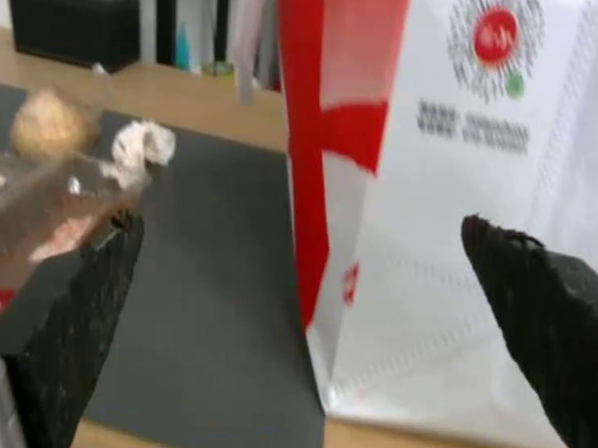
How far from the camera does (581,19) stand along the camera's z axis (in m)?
0.197

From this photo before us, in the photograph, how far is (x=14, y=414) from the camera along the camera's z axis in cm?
7.1

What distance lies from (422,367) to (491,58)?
0.143 metres

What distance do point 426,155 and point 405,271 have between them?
0.176ft

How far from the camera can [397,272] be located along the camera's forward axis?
24.0cm

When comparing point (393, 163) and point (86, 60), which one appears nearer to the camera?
point (393, 163)

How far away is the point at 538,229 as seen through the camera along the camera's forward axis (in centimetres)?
22.5

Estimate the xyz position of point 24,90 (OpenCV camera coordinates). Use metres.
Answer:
(-0.437, -0.160, 0.591)

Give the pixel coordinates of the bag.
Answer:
(447, 180)

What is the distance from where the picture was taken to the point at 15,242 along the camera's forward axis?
1.094 ft

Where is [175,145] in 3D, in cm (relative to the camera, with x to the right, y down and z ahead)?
(-17.3, -8.2, 53.8)

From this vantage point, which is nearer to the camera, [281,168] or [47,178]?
[47,178]

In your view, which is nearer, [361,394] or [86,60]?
[361,394]

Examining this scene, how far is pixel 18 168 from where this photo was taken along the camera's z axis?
396 mm

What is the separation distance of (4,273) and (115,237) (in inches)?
10.46

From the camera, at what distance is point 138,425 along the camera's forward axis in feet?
0.801

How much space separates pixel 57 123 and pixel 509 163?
452 millimetres

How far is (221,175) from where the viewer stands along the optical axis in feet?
1.640
